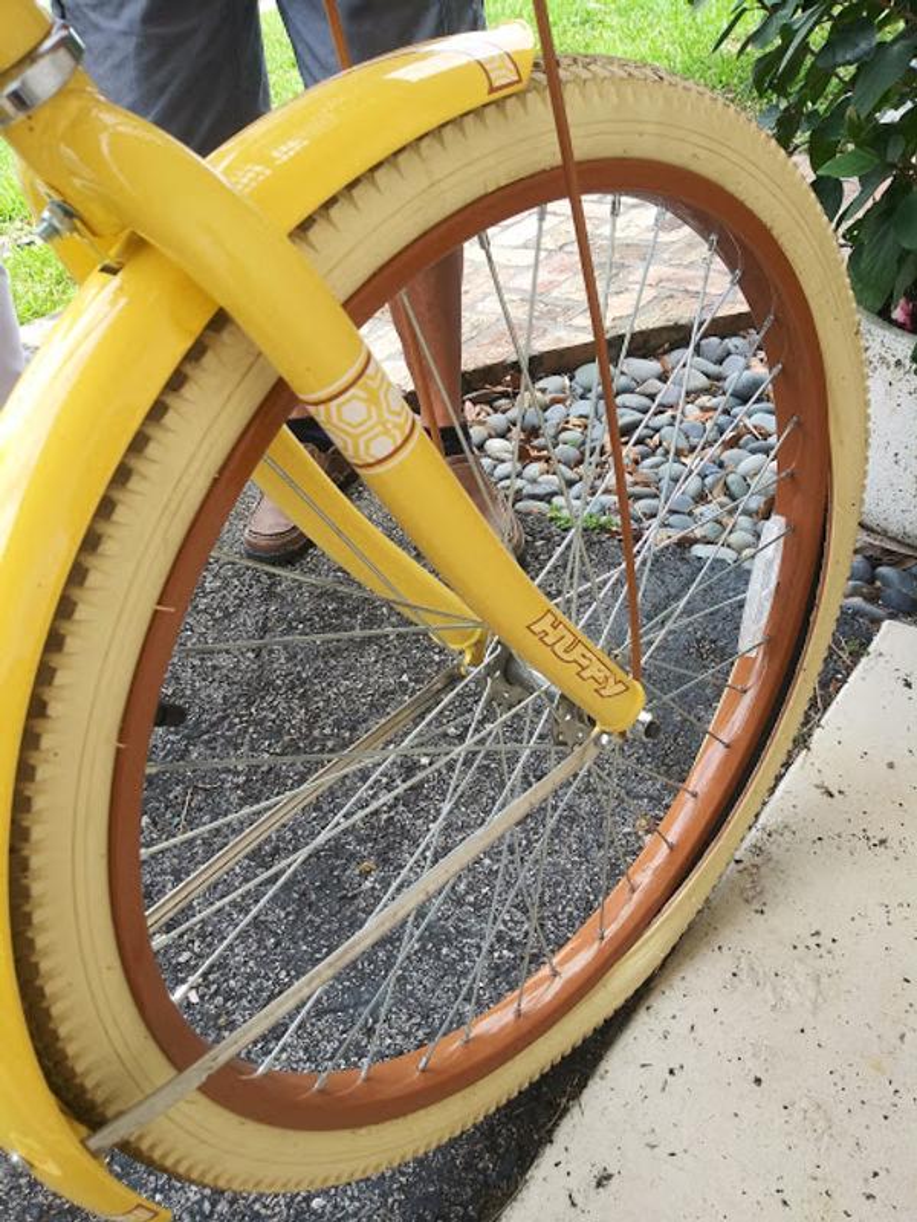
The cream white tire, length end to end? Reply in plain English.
The object referred to as the cream white tire is roughly 22 inches long.

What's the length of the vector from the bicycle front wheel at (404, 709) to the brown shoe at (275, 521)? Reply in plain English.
The direct distance between the bicycle front wheel at (404, 709) and the brown shoe at (275, 521) works out to 20 inches.

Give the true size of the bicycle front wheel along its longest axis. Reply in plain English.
Tip to tip, the bicycle front wheel measures about 30 inches.

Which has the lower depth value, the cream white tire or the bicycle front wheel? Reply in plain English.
In the depth comparison of the cream white tire and the bicycle front wheel, the closer one is the cream white tire.

